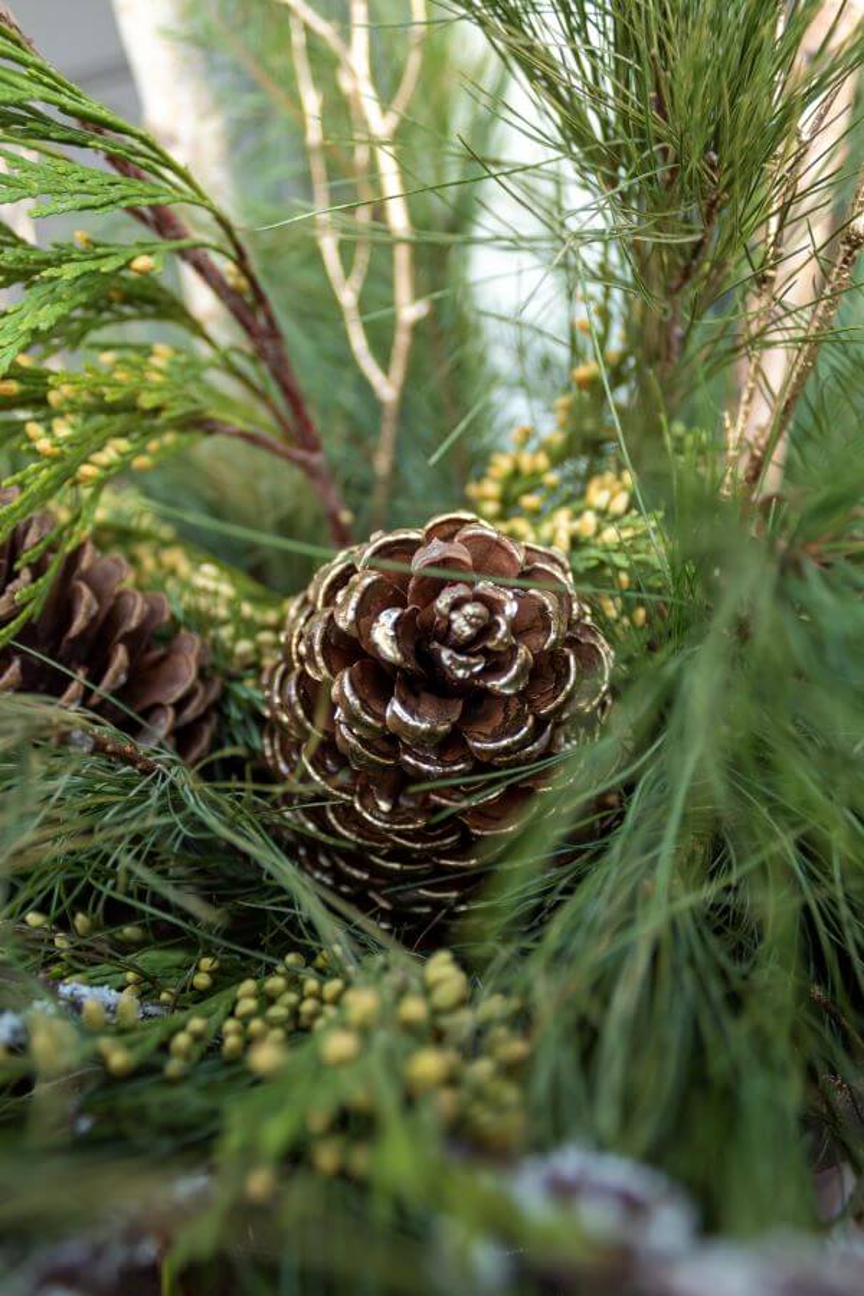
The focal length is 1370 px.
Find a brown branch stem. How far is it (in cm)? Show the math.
Location: (261, 343)
Opposite edges: (108, 150), (350, 536)
Span in the image = sqrt((350 - 108)**2 + (536 - 150)**2) = 456 px
Actual span ~ 10.5 cm
Depth = focal length * actual span / span in the image = 1370 * 10.5 / 456 = 31.5 cm
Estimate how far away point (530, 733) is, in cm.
25.1
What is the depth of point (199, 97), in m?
0.415
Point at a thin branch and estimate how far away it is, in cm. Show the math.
Location: (113, 749)
Opposite edges: (65, 733), (163, 768)
Span in the image = sqrt((163 - 65)**2 + (768 - 733)**2) = 104 px
Actual span ~ 1.9 cm
Depth = focal length * actual span / span in the image = 1370 * 1.9 / 104 = 25.0 cm
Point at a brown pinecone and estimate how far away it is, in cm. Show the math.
Location: (426, 709)
Opposite edges: (349, 896), (498, 533)
Span in the image = sqrt((498 - 349)**2 + (896 - 533)**2) = 392 px
Actual span ~ 7.3 cm
Depth = focal length * actual span / span in the image = 1370 * 7.3 / 392 = 25.5 cm
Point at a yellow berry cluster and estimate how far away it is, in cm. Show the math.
Location: (415, 1046)
Opposite edges: (222, 1046), (522, 1063)
Span in the image = sqrt((522 - 222)**2 + (1063 - 1046)**2) = 300 px
Actual span ~ 4.2 cm
Depth = focal length * actual span / span in the image = 1370 * 4.2 / 300 = 19.2 cm
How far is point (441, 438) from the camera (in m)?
0.391
